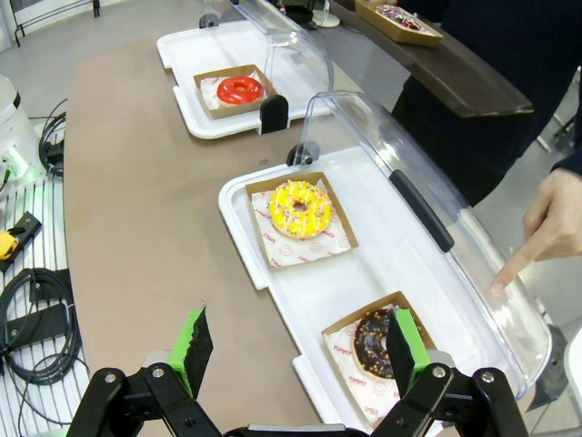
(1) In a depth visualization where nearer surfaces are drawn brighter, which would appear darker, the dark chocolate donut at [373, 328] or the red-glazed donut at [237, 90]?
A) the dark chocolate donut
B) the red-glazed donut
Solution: B) the red-glazed donut
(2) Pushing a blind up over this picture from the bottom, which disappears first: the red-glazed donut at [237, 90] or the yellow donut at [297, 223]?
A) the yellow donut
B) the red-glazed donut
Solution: A) the yellow donut
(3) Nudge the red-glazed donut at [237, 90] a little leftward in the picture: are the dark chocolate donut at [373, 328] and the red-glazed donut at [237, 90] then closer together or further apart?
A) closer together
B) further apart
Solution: B) further apart
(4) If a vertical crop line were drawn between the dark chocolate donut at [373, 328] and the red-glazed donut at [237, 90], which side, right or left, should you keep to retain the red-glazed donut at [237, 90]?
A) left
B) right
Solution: A) left
